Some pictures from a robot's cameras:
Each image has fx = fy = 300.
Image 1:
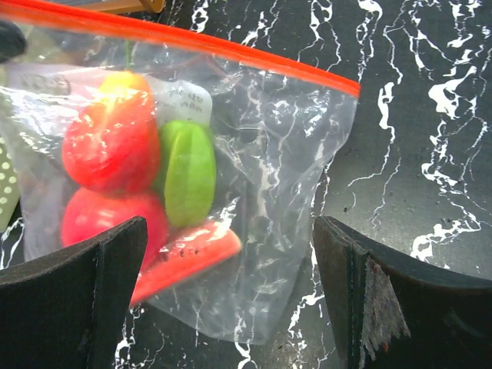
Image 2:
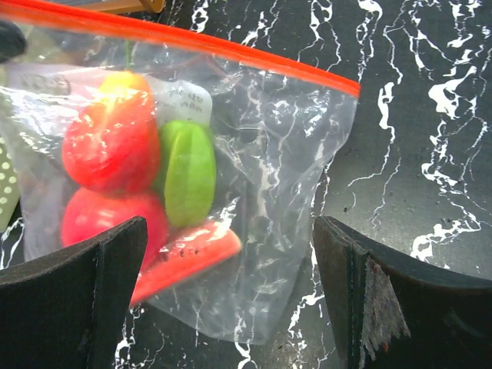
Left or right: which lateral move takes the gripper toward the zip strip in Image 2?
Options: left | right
left

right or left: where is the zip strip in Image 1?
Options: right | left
left

